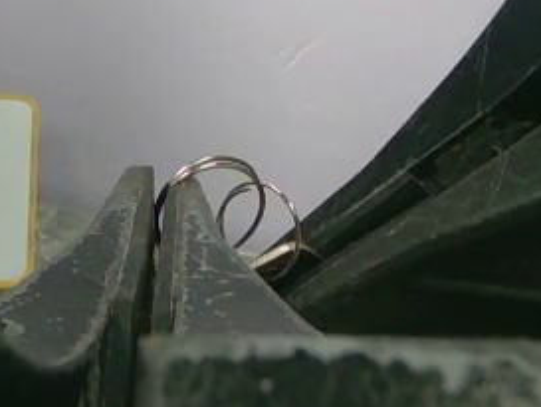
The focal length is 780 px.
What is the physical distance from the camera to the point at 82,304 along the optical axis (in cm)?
8.4

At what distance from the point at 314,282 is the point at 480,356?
0.119 m

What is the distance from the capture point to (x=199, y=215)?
0.126 metres

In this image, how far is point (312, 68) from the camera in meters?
0.777

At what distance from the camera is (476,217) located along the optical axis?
14.1 centimetres

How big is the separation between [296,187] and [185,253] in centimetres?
72.6

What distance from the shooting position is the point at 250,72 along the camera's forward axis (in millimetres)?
794

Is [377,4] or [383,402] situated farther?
[377,4]

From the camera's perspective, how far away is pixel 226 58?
2.605ft

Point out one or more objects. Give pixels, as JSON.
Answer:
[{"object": "wire keyring", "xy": [211, 161]}]

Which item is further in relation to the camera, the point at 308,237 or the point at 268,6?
the point at 268,6

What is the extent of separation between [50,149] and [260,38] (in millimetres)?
291

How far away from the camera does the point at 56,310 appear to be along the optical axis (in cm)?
8.1

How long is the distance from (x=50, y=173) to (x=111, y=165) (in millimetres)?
83

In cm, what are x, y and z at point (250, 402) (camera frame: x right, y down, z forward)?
(-0.1, 0.8, 3.2)

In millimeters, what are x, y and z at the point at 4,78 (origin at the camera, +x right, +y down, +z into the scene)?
(-309, -144, 869)

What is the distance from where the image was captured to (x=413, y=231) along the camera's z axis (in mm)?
146

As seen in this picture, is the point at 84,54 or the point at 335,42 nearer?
the point at 335,42
